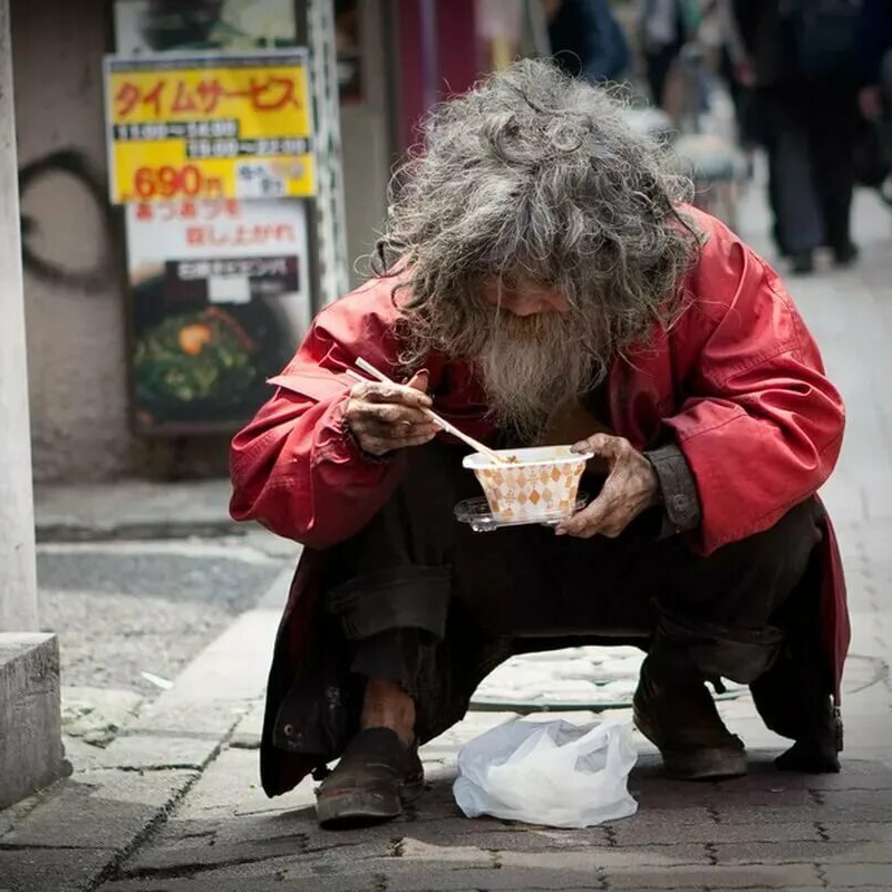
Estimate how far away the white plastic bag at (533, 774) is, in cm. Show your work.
Edge pixels: (457, 762), (636, 762)
Real size ≈ 30.7 cm
Size in pixels = 636 − 457 = 179 px
Focal length ≈ 4050 px
Distance from the camera = focal length × real size / size in pixels = 4050 × 30.7 / 179 = 694.6 cm
